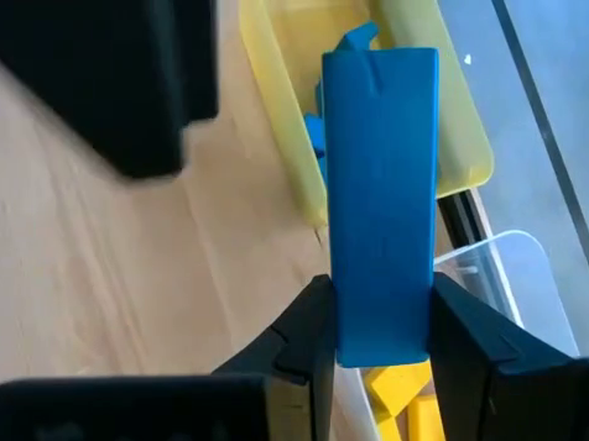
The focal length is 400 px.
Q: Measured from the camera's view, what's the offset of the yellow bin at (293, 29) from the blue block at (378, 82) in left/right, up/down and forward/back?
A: 0.044 m left, 0.124 m up and 0.232 m forward
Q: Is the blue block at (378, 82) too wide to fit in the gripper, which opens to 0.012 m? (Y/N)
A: Y
